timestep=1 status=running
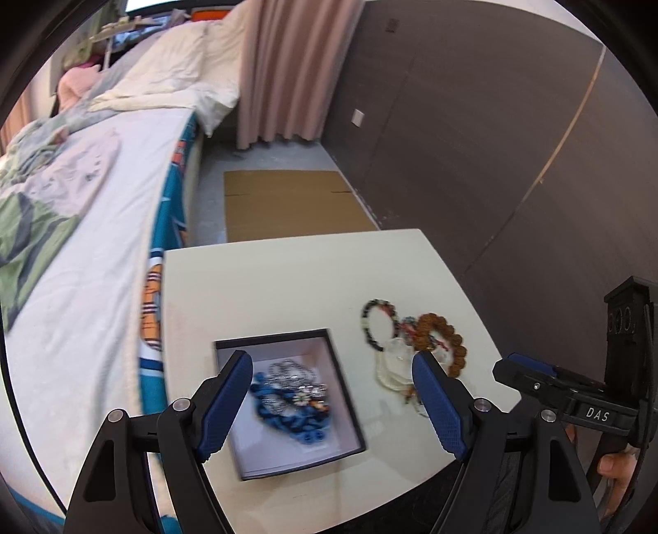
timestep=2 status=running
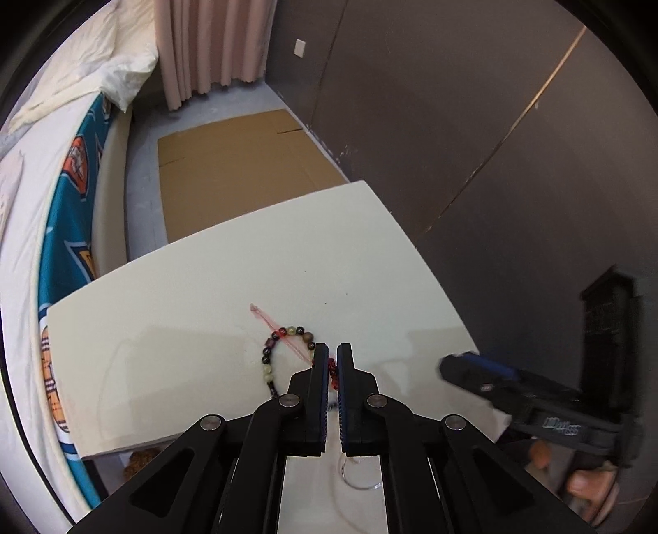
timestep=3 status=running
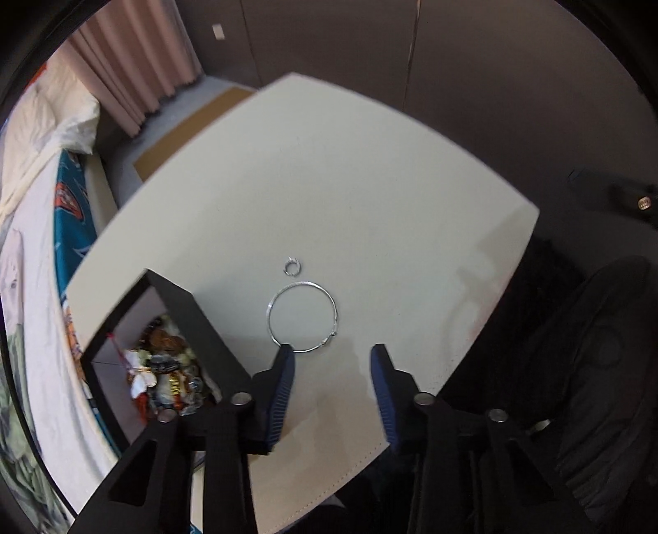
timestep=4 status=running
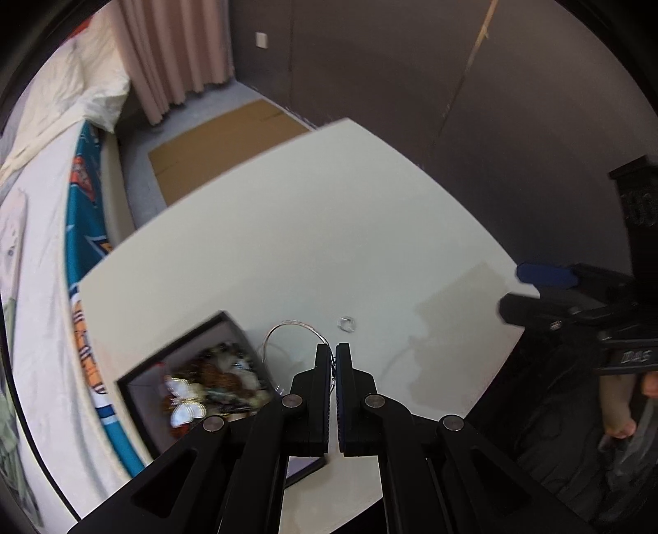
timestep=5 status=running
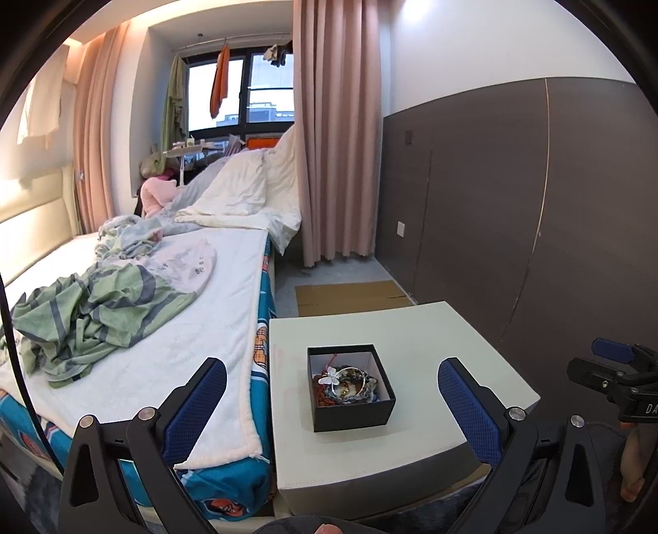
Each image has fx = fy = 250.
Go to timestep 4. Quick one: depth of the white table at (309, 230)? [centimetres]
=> 24.4 centimetres
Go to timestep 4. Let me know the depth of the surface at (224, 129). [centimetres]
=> 95.6 centimetres
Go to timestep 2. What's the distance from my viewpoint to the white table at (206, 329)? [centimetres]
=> 20.2 centimetres
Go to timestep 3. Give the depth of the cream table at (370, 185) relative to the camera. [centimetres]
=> 20.4 centimetres
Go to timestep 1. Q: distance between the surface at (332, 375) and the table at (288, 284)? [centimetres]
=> 14.4 centimetres
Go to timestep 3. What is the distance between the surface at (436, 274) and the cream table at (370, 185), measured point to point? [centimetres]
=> 9.3 centimetres
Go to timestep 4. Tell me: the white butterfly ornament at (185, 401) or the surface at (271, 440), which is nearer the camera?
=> The surface at (271, 440)
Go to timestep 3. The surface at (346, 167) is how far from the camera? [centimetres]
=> 21.1 centimetres
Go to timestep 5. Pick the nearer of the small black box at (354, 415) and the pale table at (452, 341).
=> The small black box
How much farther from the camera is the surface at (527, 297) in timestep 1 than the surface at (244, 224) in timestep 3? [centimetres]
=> 36.1 centimetres
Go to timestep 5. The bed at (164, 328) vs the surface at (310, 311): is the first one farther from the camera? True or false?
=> False
